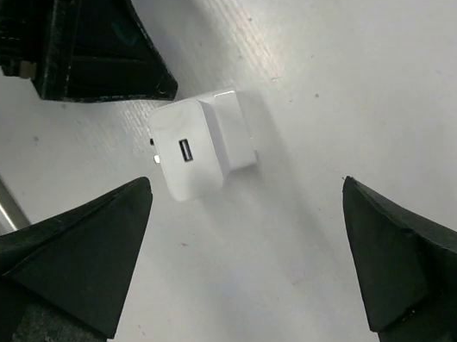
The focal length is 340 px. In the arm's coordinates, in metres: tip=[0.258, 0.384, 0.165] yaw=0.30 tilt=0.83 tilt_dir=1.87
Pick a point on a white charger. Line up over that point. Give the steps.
White charger: at (201, 137)
Spot straight below the gripper: (253, 156)
Gap right in the image ≈ -0.026 m
Gap up in the image ≈ 0.020 m
Image right, in the arm's axes = (cos(yaw), sin(yaw)) = (cos(0.30), sin(0.30)) = (0.955, 0.296)
Image up, in the arm's axes = (-sin(yaw), cos(yaw)) = (-0.296, 0.955)
Move = gap right · image right + gap up · image up = -0.026 · (0.955, 0.296) + 0.020 · (-0.296, 0.955) = (-0.031, 0.011) m
New position = tip + move = (0.258, 0.384) + (-0.031, 0.011) = (0.227, 0.395) m
Length of the move = √((-0.031)² + 0.011²) = 0.033 m
Lined up before the move (within 0.02 m)? 0.033 ≥ 0.02, so no
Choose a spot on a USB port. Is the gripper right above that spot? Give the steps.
USB port: at (185, 150)
Spot straight below the gripper: (253, 156)
Gap right in the image ≈ -0.035 m
Gap up in the image ≈ 0.013 m
Image right, in the arm's axes = (cos(yaw), sin(yaw)) = (cos(0.30), sin(0.30)) = (0.955, 0.296)
Image up, in the arm's axes = (-sin(yaw), cos(yaw)) = (-0.296, 0.955)
Move = gap right · image right + gap up · image up = -0.035 · (0.955, 0.296) + 0.013 · (-0.296, 0.955) = (-0.037, 0.002) m
New position = tip + move = (0.258, 0.384) + (-0.037, 0.002) = (0.221, 0.386) m
Length of the move = √((-0.037)² + 0.002²) = 0.037 m
Lined up (within 0.02 m)? 0.037 ≥ 0.02, so no
